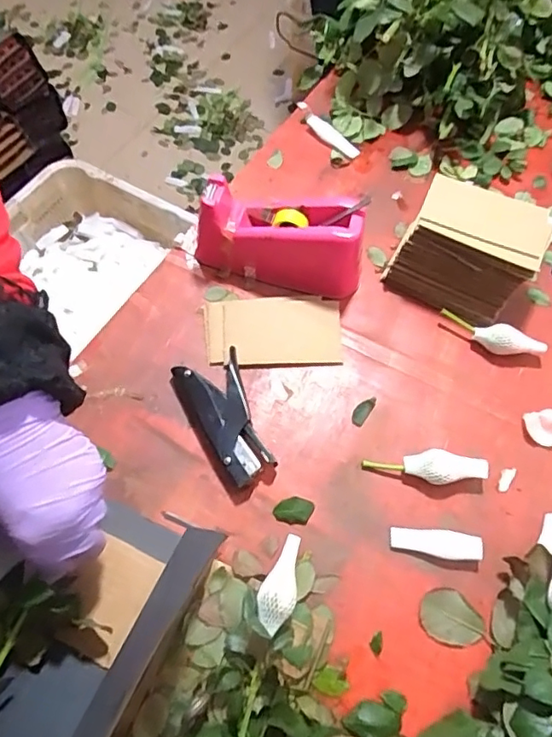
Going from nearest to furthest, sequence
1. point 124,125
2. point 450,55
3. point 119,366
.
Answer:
point 119,366 → point 450,55 → point 124,125

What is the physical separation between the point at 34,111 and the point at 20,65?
0.462 ft

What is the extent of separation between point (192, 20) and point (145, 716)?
2.280m

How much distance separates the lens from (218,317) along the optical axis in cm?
64.2

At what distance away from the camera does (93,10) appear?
6.552 ft

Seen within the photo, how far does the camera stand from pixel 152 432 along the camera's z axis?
1.916 ft

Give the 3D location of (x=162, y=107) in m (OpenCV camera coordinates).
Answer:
(-0.397, -0.919, 1.879)

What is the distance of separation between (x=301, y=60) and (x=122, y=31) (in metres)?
0.696

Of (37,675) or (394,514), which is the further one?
(394,514)

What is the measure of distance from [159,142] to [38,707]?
175.8 cm

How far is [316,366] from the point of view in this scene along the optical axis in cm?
62.1

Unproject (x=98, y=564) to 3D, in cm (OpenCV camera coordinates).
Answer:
(-14.0, 15.5, 43.7)

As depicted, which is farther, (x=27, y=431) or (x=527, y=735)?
(x=527, y=735)

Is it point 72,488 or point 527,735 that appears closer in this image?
point 72,488

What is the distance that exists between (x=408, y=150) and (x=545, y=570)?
576 mm

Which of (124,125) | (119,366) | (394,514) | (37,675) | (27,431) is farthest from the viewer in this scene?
(124,125)

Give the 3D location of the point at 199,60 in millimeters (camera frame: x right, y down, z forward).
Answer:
(-283, -1143, 1973)

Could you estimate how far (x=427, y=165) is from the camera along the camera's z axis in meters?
0.772

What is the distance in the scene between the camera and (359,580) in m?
0.521

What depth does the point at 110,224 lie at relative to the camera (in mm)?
1362

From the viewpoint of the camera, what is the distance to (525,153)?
30.24 inches

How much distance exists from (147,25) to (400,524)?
216.2 centimetres

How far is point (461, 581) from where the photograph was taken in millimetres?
520
